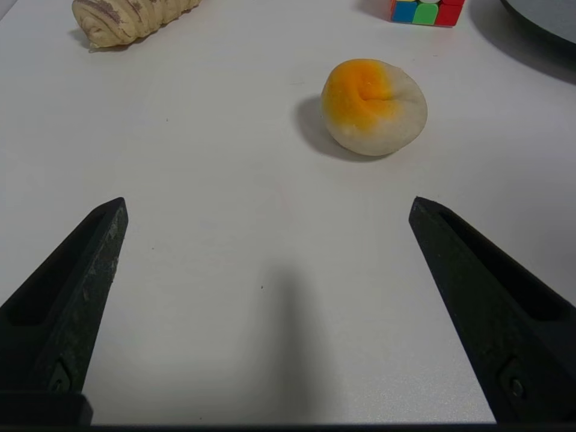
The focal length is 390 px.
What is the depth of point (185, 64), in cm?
31.3
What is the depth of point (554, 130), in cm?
25.5
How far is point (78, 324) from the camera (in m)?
0.08
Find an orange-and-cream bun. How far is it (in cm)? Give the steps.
Position in the image: (373, 106)
Opposite edges: (323, 89), (423, 128)
Apparent size = √((423 − 323)² + (128 − 89)²) = 107 px
Real size ≈ 6.3 cm
Depth = focal length × real size / apparent size = 390 × 6.3 / 107 = 23.0 cm
